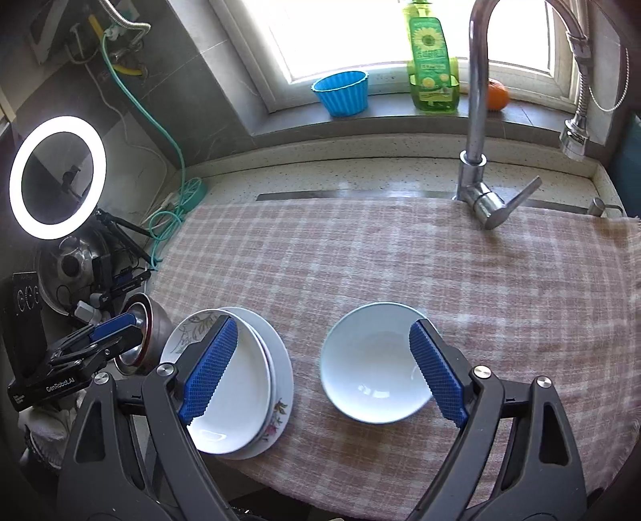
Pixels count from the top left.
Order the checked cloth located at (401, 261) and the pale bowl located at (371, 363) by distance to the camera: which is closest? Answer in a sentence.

Pretty sure it's the pale bowl.

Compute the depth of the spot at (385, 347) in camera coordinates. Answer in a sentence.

Its depth is about 9.0 in.

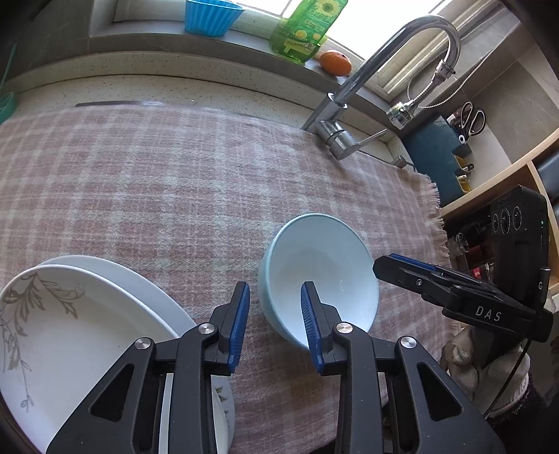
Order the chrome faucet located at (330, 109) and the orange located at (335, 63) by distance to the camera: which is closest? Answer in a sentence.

Pretty sure it's the chrome faucet.

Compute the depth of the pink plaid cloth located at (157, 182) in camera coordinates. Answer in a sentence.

Its depth is about 7.0 in.

